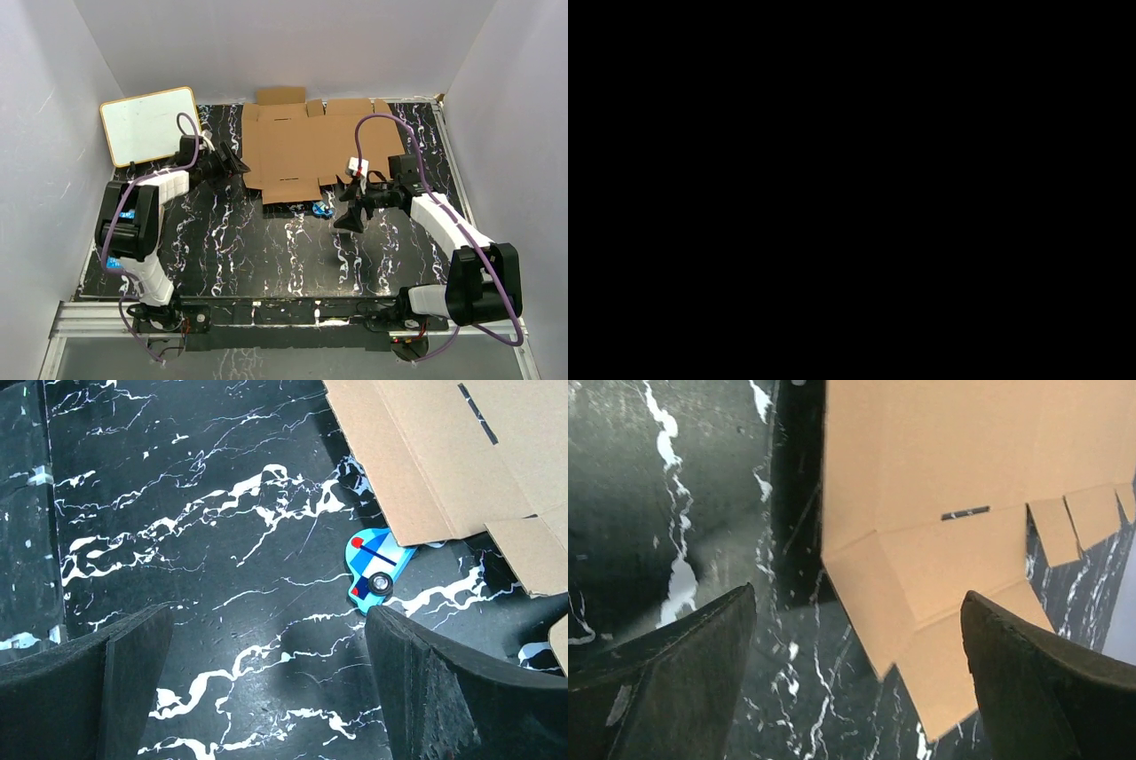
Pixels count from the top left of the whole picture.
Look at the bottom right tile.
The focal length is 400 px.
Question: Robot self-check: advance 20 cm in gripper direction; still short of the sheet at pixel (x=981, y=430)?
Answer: no

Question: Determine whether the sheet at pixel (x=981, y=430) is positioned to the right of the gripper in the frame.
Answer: yes

